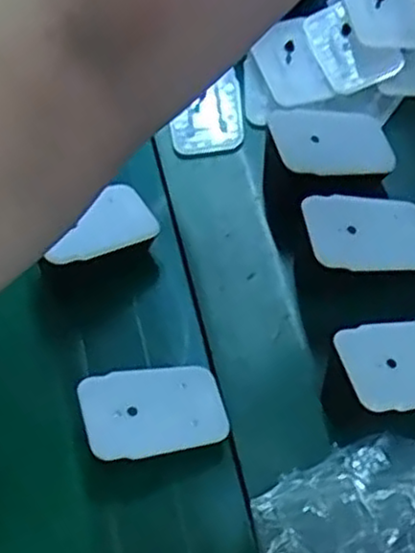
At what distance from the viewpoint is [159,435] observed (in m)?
0.322

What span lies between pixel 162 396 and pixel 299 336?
84mm

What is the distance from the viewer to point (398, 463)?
11.96 inches

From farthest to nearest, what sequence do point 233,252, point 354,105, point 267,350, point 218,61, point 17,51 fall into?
1. point 354,105
2. point 233,252
3. point 267,350
4. point 218,61
5. point 17,51

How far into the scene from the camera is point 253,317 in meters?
0.380

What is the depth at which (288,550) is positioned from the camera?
0.998 ft

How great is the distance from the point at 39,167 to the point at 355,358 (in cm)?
16.8

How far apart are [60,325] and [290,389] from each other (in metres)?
0.135

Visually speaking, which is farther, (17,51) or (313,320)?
(313,320)

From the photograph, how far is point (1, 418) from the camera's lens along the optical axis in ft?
1.264

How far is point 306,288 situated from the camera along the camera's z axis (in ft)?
1.300

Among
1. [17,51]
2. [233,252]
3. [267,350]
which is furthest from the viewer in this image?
[233,252]

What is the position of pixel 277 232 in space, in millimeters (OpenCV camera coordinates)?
(40, -23, 424)

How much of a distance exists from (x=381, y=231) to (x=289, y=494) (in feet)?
0.479

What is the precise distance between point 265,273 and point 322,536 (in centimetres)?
15.3

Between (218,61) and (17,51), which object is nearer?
(17,51)

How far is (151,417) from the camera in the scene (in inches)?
12.83

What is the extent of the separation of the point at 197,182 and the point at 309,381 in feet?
0.473

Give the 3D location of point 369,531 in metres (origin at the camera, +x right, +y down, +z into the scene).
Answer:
(0.074, 0.114, 0.301)

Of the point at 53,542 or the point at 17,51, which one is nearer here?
the point at 17,51

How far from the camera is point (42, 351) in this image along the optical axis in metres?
0.392

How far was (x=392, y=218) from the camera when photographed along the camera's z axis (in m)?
0.383

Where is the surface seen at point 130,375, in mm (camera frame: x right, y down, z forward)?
(-38, 49, 340)
